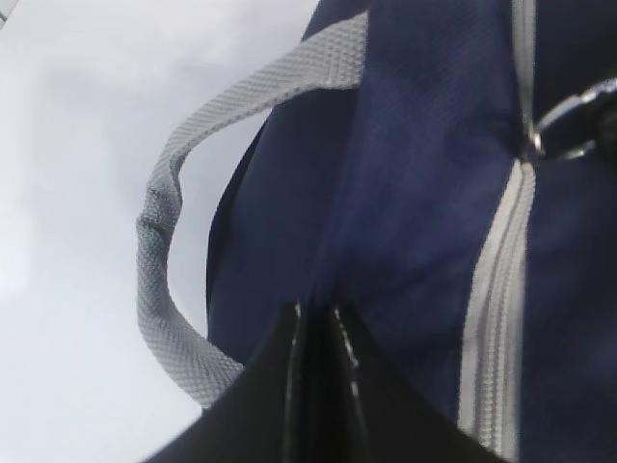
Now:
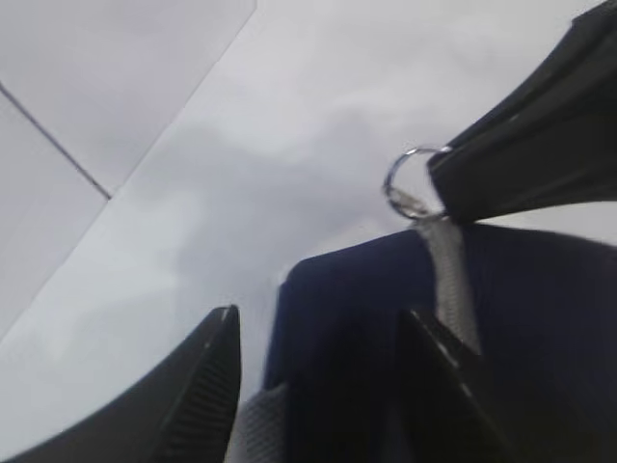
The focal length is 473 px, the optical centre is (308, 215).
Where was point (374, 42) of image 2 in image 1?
out of view
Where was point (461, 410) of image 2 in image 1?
on the gripper
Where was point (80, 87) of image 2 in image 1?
out of view
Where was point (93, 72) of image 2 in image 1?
out of view
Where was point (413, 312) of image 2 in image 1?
on the gripper
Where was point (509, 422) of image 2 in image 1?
on the gripper
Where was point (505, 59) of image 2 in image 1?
out of view
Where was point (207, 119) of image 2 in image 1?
out of view
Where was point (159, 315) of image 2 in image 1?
[105, 129]
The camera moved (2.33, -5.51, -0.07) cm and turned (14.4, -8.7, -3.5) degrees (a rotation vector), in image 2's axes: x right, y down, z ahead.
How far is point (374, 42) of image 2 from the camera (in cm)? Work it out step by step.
Match in image 1: out of view, so can't triangulate
Depth by eye ≈ 45.4 cm
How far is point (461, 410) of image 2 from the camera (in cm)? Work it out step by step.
Match in image 1: it moves with the camera, so can't triangulate
Depth by eye ≈ 8.9 cm
